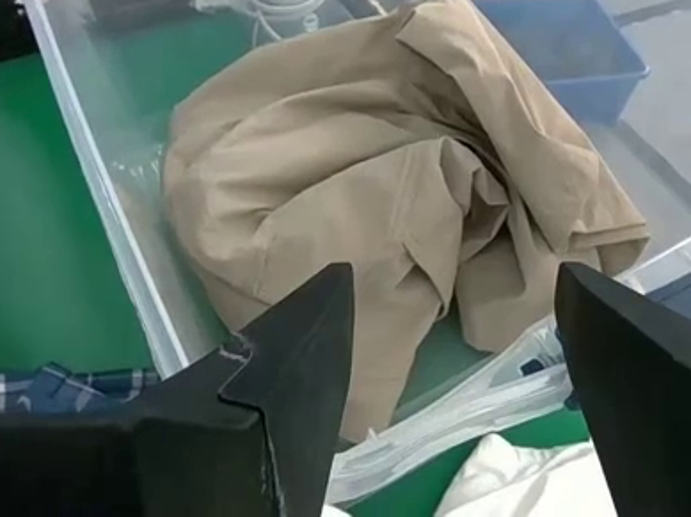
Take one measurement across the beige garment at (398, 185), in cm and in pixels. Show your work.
Physical size ~ 25.9 cm
Endpoints: (215, 307), (544, 89)
Apparent size = sqrt((544 - 215)**2 + (307 - 89)**2) = 395 px
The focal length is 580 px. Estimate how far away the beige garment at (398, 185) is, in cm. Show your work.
Depth = focal length * physical size / apparent size = 580 * 25.9 / 395 = 38.0 cm
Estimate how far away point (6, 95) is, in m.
0.567
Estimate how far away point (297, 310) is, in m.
0.082
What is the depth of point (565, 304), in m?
0.102
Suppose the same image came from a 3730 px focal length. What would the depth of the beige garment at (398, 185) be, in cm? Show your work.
Depth = focal length * physical size / apparent size = 3730 * 25.9 / 395 = 244.6 cm
